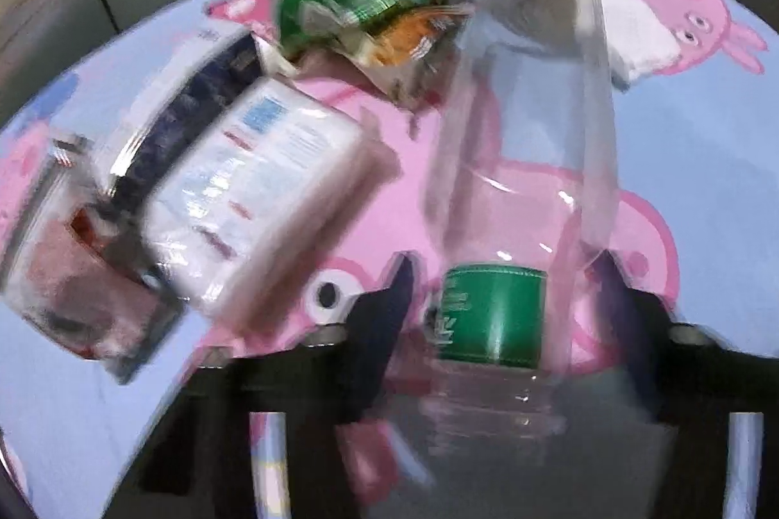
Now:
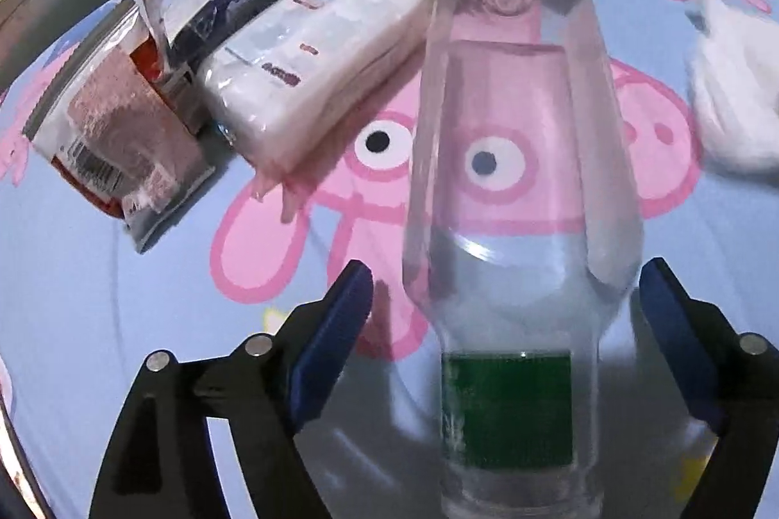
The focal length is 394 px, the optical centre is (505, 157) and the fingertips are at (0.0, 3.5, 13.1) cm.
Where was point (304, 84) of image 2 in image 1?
[241, 258]
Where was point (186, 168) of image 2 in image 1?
[149, 316]
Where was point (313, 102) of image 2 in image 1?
[253, 275]
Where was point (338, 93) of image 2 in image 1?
[279, 257]
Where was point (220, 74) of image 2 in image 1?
[160, 235]
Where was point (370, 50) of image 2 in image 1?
[307, 207]
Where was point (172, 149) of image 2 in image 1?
[130, 304]
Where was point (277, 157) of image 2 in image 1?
[228, 321]
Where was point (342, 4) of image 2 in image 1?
[275, 144]
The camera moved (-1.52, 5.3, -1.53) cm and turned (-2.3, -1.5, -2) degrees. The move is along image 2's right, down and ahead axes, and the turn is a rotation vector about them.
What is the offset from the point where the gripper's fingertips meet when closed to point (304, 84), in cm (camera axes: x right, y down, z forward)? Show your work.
Same point in image 1: (241, 258)
Lens distortion: too large to triangulate
Depth by eye ≈ 12.7 cm
Right of the camera ≈ -7.2 cm
Down from the camera ≈ -2.7 cm
Offset = (right, down, depth) - fingertips = (-7.2, -2.7, 12.7) - (0.0, 3.5, 13.1) = (-7.2, -6.2, -0.4) cm
Between the fingers? no
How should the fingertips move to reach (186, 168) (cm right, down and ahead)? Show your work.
Same point in image 1: (149, 316)
Lens distortion: too large to triangulate
Depth by eye ≈ 12.5 cm
Right of the camera ≈ -13.4 cm
Down from the camera ≈ 0.4 cm
Offset = (right, down, depth) - fingertips = (-13.4, 0.4, 12.5) - (0.0, 3.5, 13.1) = (-13.4, -3.1, -0.6) cm
Between the fingers? no
